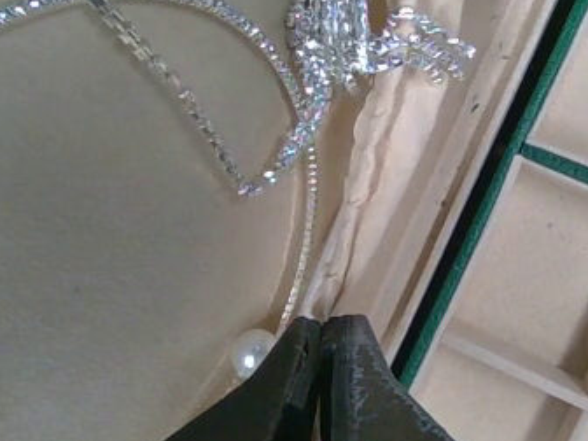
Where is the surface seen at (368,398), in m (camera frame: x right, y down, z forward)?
(0.010, 0.024, 0.100)

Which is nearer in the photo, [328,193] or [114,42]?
[114,42]

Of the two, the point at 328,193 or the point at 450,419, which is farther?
the point at 450,419

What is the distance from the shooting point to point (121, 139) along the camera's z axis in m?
0.12

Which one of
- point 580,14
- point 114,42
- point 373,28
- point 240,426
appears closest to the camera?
point 240,426

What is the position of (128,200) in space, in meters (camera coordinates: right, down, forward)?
(-0.026, -0.003, 0.125)

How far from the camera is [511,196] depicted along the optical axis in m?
0.18

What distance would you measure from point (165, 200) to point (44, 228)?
0.02 metres

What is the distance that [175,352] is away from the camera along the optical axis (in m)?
0.15

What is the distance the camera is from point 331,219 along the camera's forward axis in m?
0.16

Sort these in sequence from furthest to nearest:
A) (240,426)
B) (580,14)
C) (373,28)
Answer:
(580,14)
(373,28)
(240,426)

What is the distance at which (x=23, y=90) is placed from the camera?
105 millimetres

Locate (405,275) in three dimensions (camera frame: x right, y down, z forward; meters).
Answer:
(0.027, 0.013, 0.178)

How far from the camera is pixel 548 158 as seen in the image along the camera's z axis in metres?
0.18

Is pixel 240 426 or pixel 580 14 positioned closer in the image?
pixel 240 426

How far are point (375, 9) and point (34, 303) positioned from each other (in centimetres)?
8.1

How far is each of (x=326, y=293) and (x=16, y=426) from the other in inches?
2.64

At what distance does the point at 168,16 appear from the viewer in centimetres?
11.7

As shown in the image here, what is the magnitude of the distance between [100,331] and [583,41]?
131 mm

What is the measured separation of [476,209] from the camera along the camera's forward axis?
181 millimetres

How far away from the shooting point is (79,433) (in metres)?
0.14

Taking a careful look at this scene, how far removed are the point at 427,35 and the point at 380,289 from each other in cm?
6.1
